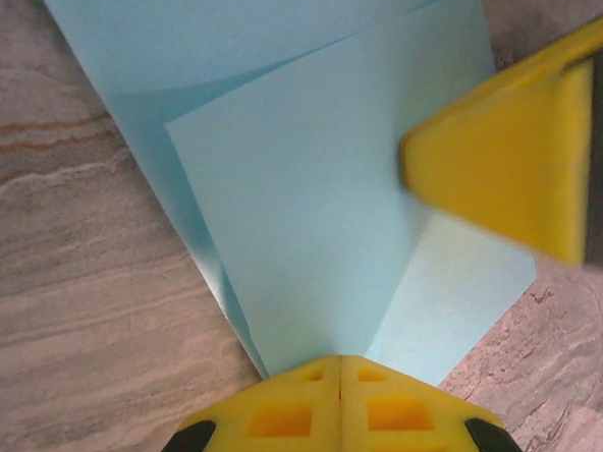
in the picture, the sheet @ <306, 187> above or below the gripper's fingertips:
above
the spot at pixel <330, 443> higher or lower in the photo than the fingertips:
lower
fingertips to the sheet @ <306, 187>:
0.7cm left, 4.4cm up, 0.9cm forward
